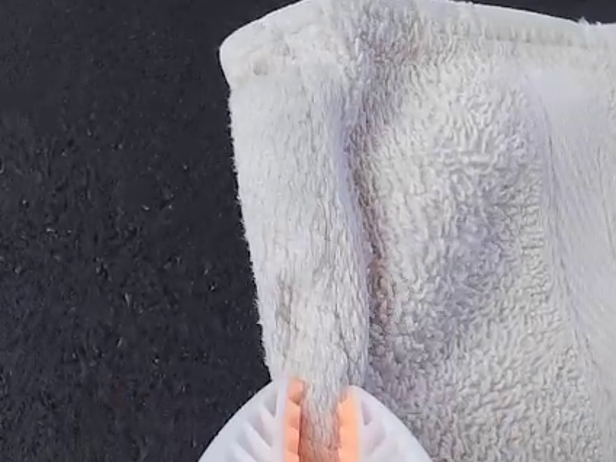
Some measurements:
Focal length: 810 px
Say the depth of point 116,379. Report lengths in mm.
145 mm

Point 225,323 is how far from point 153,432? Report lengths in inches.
1.0 in

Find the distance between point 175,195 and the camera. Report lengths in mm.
157 mm

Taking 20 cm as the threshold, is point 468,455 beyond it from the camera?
no

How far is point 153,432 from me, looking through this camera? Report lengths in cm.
14.3 cm

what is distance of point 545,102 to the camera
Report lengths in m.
0.150 m

